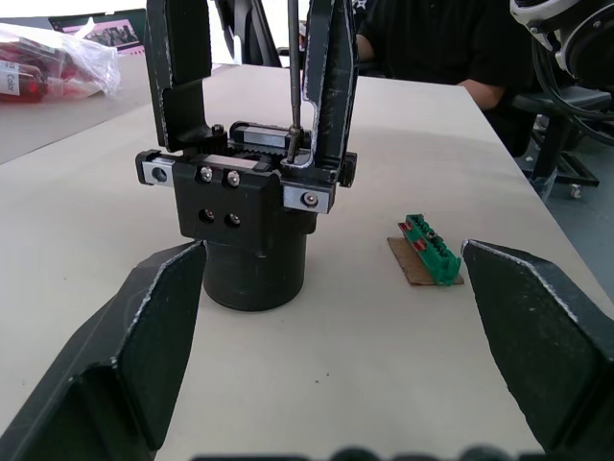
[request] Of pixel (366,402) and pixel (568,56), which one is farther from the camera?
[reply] pixel (568,56)
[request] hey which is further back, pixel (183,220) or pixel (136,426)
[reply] pixel (183,220)
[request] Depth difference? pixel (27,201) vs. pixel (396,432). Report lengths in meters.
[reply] approximately 0.115 meters
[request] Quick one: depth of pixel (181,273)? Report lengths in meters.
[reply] approximately 0.081 meters
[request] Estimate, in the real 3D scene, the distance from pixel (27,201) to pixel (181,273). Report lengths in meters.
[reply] approximately 0.217 meters
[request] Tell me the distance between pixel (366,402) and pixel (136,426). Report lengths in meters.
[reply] approximately 0.088 meters
